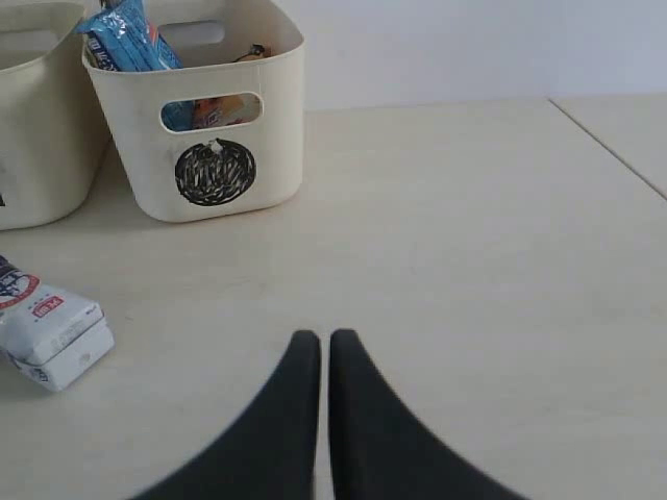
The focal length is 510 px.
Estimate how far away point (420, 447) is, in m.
0.07
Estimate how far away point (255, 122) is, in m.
0.42
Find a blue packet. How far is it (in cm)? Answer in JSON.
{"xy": [123, 42], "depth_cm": 41.8}
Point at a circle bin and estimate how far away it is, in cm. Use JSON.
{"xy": [248, 161], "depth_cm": 44.2}
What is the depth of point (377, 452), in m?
0.07
